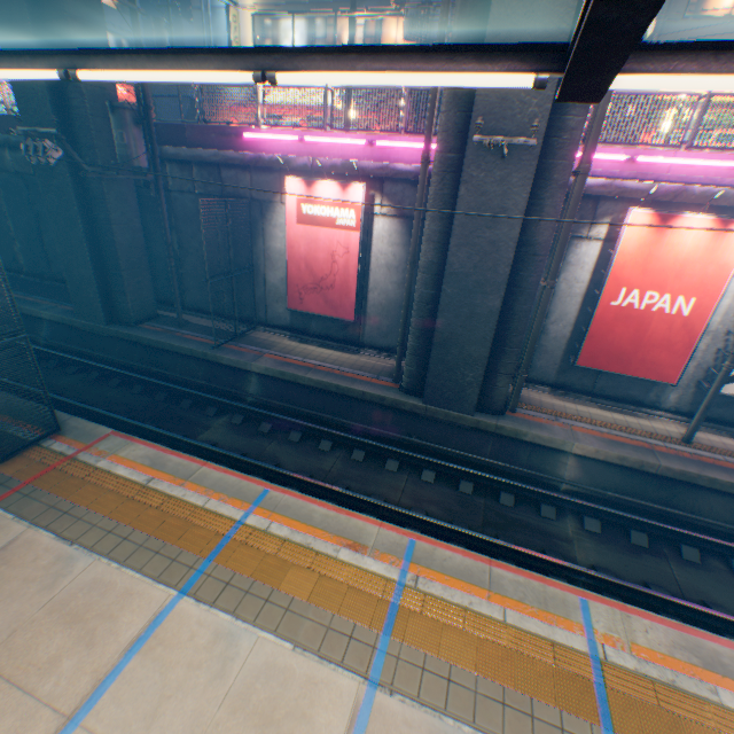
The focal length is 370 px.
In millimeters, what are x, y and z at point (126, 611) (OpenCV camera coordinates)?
(-3406, 3471, 5203)

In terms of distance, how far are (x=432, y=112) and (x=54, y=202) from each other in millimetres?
12843

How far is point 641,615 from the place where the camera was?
579cm

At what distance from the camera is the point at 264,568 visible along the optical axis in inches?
235

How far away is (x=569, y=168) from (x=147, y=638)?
11.2 m

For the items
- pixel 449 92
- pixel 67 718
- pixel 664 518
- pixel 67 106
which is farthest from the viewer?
pixel 67 106

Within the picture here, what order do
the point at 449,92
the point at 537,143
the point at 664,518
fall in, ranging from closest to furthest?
the point at 537,143
the point at 449,92
the point at 664,518

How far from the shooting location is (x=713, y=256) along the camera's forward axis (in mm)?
8953

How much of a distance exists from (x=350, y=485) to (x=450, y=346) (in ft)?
14.8

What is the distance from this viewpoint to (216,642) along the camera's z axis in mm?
4953

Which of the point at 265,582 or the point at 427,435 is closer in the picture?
the point at 265,582

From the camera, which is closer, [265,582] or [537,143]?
[265,582]

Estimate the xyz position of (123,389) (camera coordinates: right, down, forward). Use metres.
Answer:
(-8.34, 0.77, 12.55)

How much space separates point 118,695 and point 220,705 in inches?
48.4

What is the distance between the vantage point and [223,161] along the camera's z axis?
1261cm

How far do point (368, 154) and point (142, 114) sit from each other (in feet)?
22.3

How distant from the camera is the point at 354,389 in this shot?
1148 cm

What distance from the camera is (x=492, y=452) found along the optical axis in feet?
34.6

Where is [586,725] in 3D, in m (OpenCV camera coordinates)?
(2.70, 4.40, 4.51)

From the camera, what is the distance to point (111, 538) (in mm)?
6227

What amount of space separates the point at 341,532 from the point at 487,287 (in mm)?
6485

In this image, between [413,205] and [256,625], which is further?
[413,205]

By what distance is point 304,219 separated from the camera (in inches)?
472
